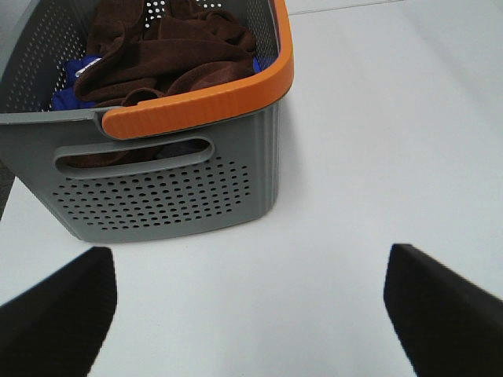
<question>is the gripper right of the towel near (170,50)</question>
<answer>Yes</answer>
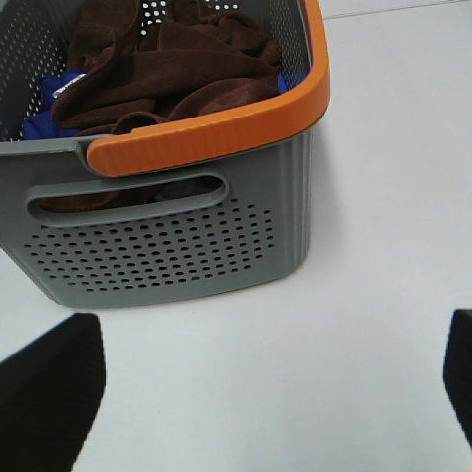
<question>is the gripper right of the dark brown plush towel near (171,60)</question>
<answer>Yes</answer>
